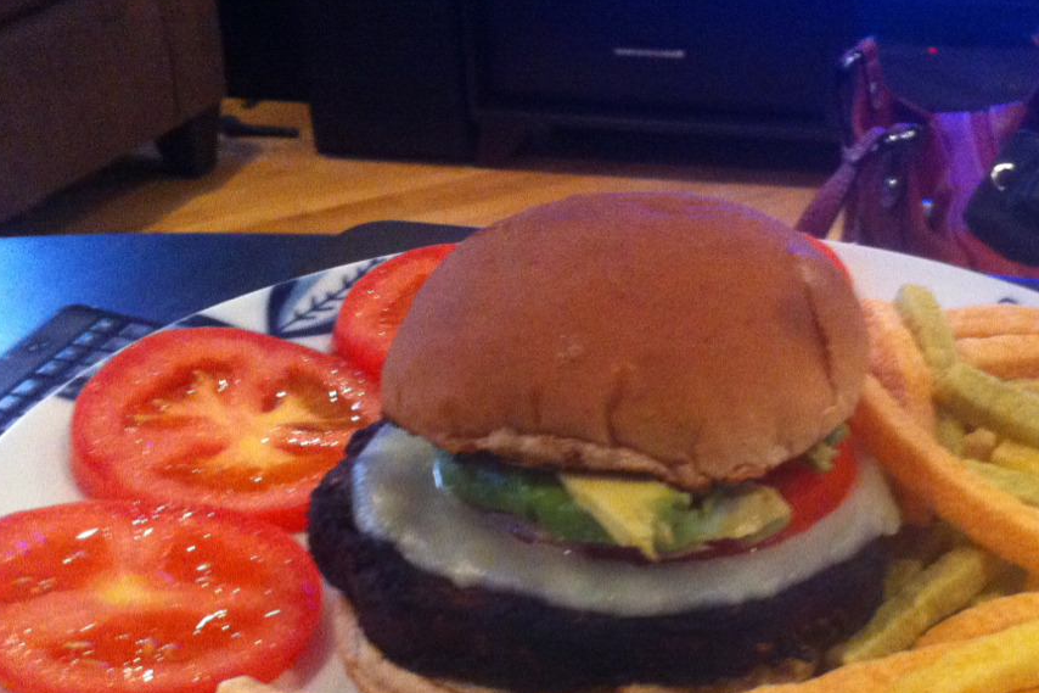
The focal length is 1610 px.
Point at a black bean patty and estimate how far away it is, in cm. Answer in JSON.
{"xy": [569, 636], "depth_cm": 28.3}
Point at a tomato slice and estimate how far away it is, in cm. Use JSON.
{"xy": [217, 420], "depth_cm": 36.6}
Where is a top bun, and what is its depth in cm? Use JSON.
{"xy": [630, 342], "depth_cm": 27.2}
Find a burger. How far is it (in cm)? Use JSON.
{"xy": [608, 474], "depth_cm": 27.6}
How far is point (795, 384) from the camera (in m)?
0.281
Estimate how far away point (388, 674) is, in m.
0.300
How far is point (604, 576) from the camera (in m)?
0.286
